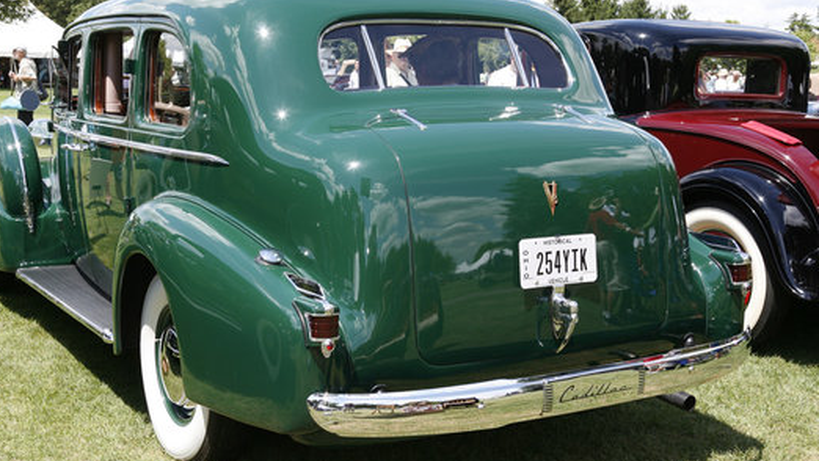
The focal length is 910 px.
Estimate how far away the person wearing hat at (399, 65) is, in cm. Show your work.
Opposite edges: (399, 37), (402, 86)
Physical size ≈ 20.7 cm
Size in pixels = sqrt((402 - 399)^2 + (86 - 37)^2) = 49 px
Depth = focal length * physical size / size in pixels = 910 * 20.7 / 49 = 384.4 cm
